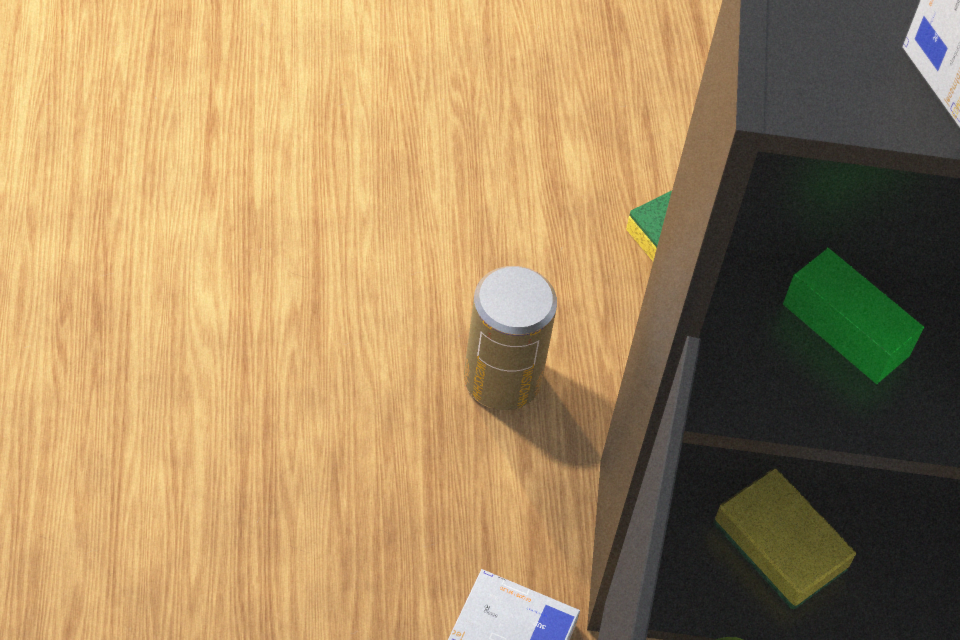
the sponge @ (784, 538) depth (from camera) (m): 1.44
depth at the can @ (509, 337) (m): 1.45
the block @ (852, 315) camera range (m): 1.20
more distant of the point at (673, 551) / the point at (873, 226): point at (673, 551)
distance from camera to the point at (185, 224) (m): 1.62
distance camera to the point at (870, 460) (m): 1.19
the point at (933, 528) depth from viewpoint (m): 1.49
the point at (567, 609) depth (from camera) (m): 1.41
